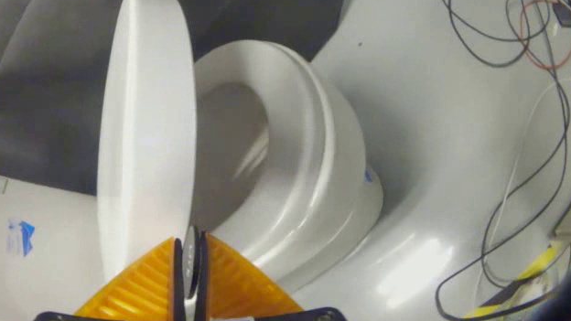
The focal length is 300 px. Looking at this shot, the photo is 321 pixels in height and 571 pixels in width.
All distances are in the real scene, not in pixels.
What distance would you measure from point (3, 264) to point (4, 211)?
0.406 feet

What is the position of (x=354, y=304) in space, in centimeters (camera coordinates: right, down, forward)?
(18.1, 36.3, 59.2)

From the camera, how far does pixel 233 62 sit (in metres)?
0.337

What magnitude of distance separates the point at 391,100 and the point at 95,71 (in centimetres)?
71.2

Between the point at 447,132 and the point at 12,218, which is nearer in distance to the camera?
the point at 12,218

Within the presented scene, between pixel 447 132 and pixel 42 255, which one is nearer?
pixel 42 255

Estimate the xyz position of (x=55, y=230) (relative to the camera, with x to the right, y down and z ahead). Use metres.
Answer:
(-0.381, 0.158, 0.396)

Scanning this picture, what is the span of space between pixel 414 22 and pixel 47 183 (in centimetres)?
119.8

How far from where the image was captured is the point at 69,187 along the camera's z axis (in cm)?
76.6

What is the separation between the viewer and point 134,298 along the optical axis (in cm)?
8.6

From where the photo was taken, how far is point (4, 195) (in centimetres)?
36.0

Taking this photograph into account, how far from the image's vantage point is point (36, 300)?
28.2cm

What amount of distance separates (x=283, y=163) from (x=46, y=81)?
62.2cm

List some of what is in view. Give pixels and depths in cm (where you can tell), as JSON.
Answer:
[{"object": "white tank", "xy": [8, 244], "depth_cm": 30.6}, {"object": "seat", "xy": [299, 153], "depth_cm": 27.2}, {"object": "toilet lid", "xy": [145, 126]}]

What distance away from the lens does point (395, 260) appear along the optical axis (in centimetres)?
58.5

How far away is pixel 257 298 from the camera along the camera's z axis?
98 mm

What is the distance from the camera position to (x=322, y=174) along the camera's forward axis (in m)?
0.268

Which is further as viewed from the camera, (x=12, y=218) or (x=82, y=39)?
(x=82, y=39)
